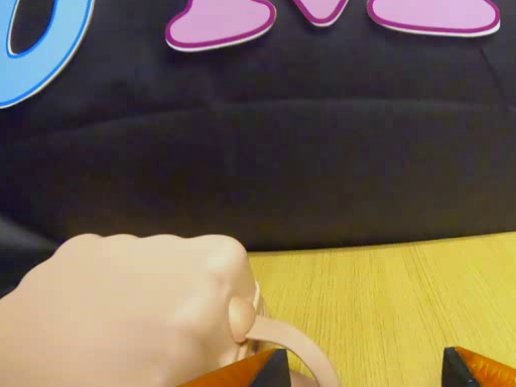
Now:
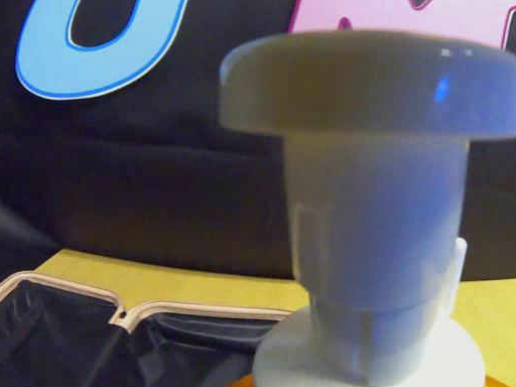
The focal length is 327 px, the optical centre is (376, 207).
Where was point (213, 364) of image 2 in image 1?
hidden
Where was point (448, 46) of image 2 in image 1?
moved
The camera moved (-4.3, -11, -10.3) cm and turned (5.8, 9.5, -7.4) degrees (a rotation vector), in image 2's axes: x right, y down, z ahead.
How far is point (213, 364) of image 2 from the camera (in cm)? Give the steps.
Same point in image 1: hidden, so can't triangulate
Depth: about 31.2 cm
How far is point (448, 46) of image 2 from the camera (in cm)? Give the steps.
Same point in image 1: it moved, so can't triangulate
Depth: about 3.6 cm
